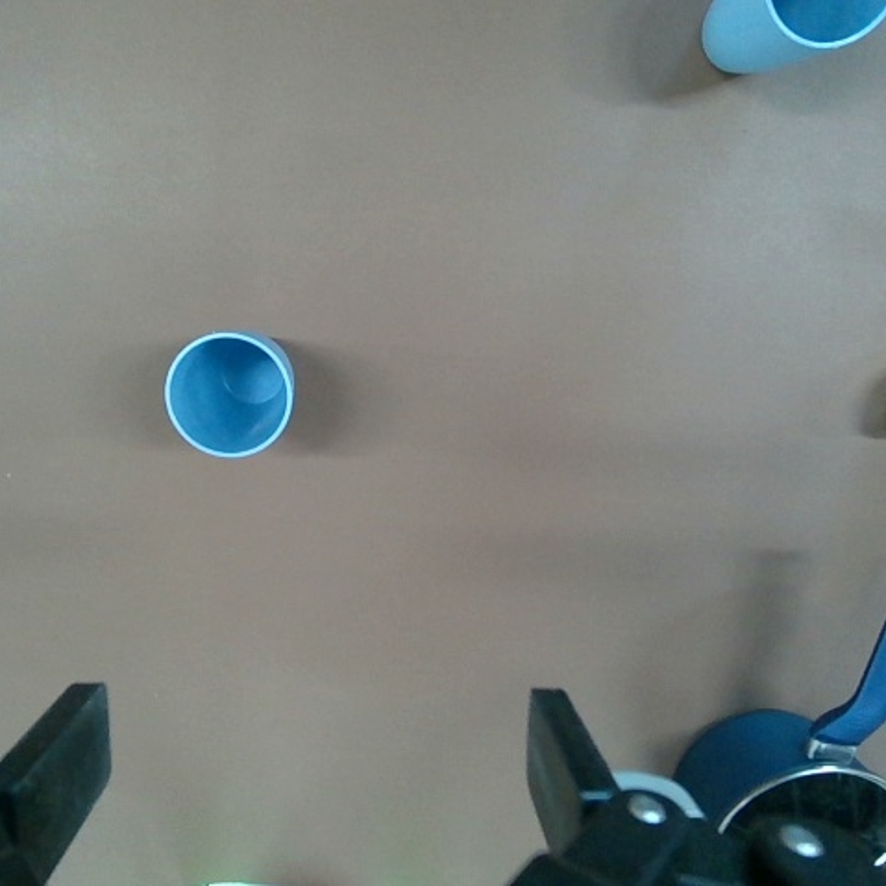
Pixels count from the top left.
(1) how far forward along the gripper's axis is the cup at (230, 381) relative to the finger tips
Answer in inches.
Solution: 15.4 in
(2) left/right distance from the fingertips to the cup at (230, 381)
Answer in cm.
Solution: left 9.4 cm
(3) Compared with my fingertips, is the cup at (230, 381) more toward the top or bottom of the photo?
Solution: top
